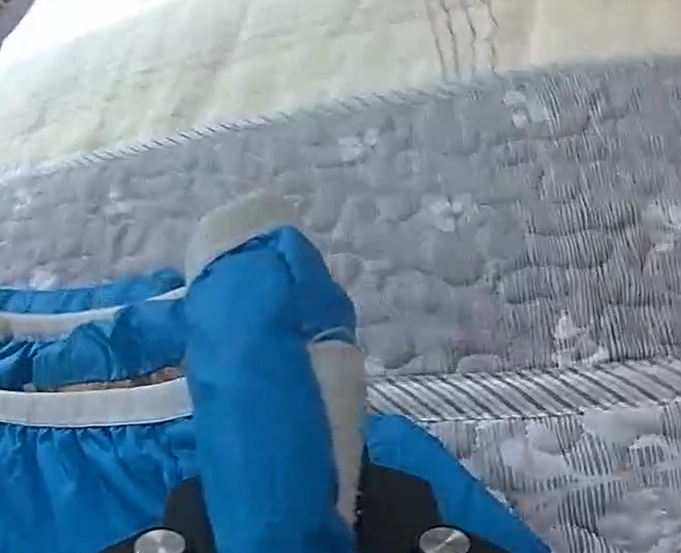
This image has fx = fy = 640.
I'd like the distance from the camera to the surface at (595, 29). I need it in cm.
28.8
I want to know how far the surface at (224, 135) is from the surface at (460, 489). I need it in cm.
23.3
Estimate depth: the surface at (445, 59). I need it in cm.
31.2
The surface at (460, 489) — depth in cm?
17.4
How far does the surface at (618, 222) sit from the surface at (245, 487) in cm?
18.8
Check whether the surface at (224, 135) lies at a greater depth than the surface at (521, 339).
yes
How long would a straight line from the surface at (445, 59) to the surface at (521, 339) be in cm?
16.5
What's the range from the camera to the surface at (618, 222) in cm?
22.1
